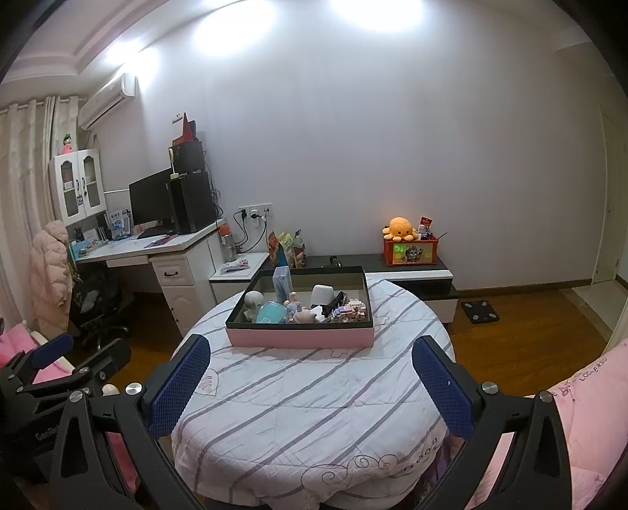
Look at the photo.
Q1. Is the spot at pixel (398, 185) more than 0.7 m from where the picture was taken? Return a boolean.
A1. true

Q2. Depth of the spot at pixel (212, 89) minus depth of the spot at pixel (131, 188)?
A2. Just about -0.22 m.

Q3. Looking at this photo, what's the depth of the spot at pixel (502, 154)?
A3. 1.14 m, roughly.

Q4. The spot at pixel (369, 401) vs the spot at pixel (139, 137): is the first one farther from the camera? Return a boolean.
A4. false

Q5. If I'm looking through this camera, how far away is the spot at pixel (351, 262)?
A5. About 1.49 m from the camera.

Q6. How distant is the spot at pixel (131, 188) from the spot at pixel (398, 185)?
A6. approx 2.00 m

